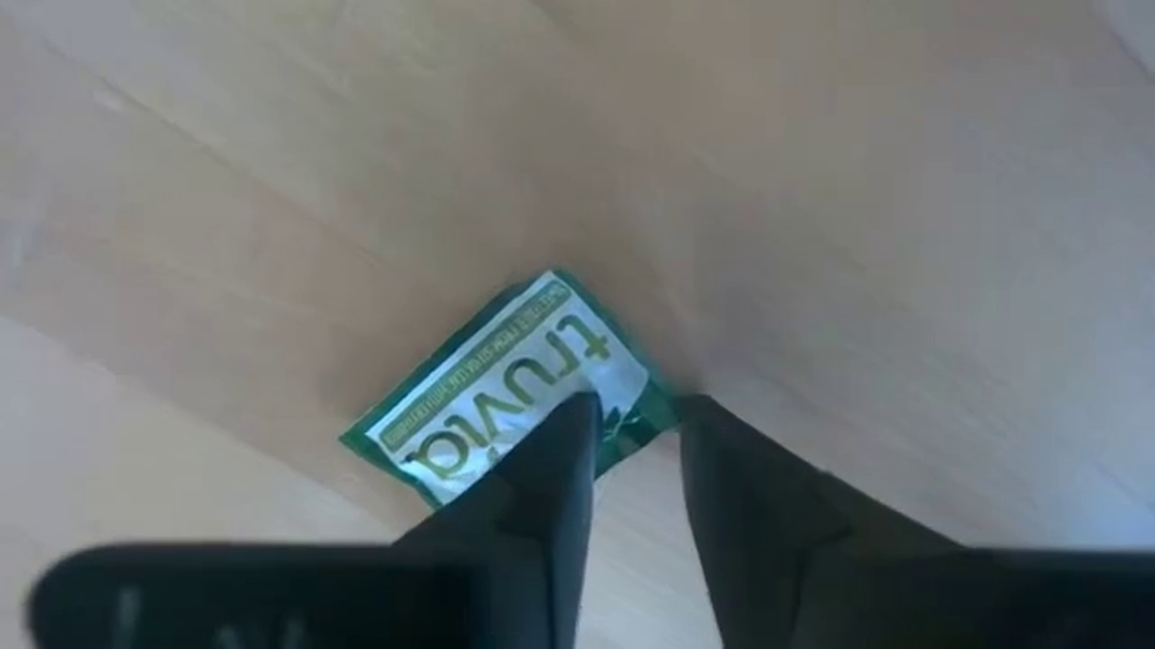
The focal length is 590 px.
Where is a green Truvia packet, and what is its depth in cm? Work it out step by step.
Position in the image: (538, 350)
Opposite edges: (424, 494), (621, 330)
Size in pixels = sqrt((621 - 424)^2 + (494 - 330)^2) = 256 px
True size: about 4.4 cm
Distance = focal length * true size / size in pixels = 590 * 4.4 / 256 = 10.1 cm
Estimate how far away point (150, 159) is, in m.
0.083
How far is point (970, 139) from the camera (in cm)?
8.3
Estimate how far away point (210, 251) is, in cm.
8.8
